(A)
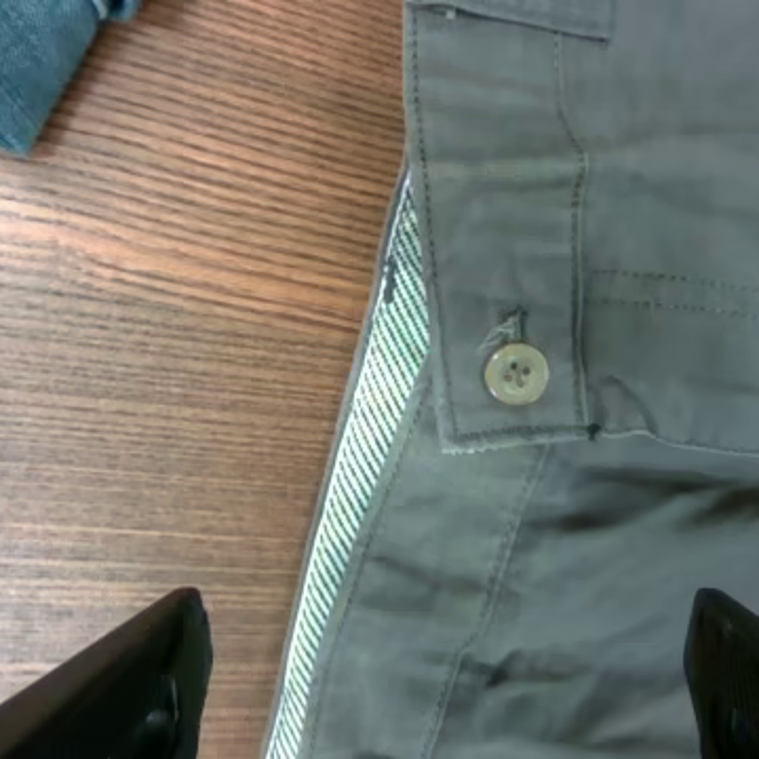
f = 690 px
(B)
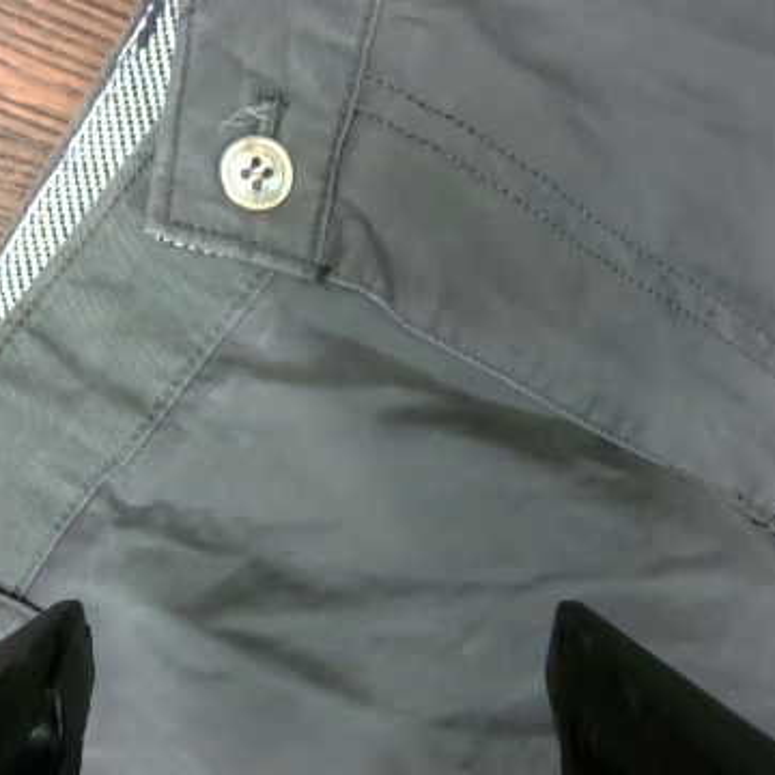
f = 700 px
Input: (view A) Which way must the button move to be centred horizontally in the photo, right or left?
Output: Left.
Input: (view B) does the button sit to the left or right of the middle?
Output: Left.
